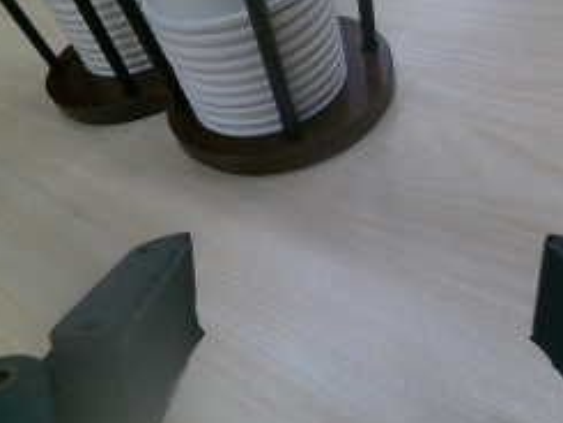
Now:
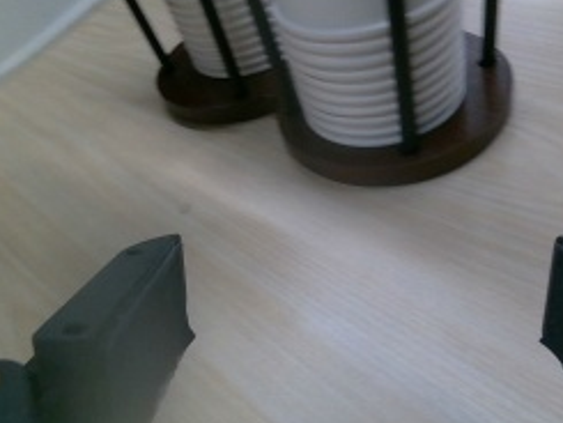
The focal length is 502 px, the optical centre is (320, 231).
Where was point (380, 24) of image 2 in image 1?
[243, 12]
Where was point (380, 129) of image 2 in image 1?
[261, 118]
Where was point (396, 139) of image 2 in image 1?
[278, 126]
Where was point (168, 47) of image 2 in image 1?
[57, 49]
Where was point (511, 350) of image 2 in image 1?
[388, 321]
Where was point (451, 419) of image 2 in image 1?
[333, 392]
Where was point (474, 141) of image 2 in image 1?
[354, 124]
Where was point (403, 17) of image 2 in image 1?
[265, 5]
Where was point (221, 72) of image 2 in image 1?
[108, 70]
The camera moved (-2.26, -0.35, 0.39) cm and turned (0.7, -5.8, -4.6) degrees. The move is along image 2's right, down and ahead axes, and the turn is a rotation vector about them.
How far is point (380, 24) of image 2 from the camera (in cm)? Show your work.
Same point in image 1: (243, 12)
Lens distortion: small
Corrected for the turn = (243, 12) rotated by (-0.7, 5.8, 4.6) degrees = (312, 18)
Disparity in x = 312 - 380 = -68 px
Pixels from centre = 312 - 320 = -8 px
Depth = (focal length · move right - pixels from centre · move ahead) / disparity = (502 · (-2.26) - (-8) · 0.39) / (-68) = (-1134.52 - (-3.12)) / (-68) = -1131.4 / (-68) = 16.6 cm
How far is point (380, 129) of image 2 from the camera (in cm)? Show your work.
Same point in image 1: (261, 118)
Lens distortion: small
Corrected for the turn = (261, 118) rotated by (-0.7, 5.8, 4.6) degrees = (321, 123)
Disparity in x = 321 - 380 = -59 px
Pixels from centre = 321 - 320 = 1 px
Depth = (focal length · move right - pixels from centre · move ahead) / disparity = (502 · (-2.26) - 1 · 0.39) / (-59) = (-1134.52 - 0.39) / (-59) = -1134.91 / (-59) = 19.2 cm
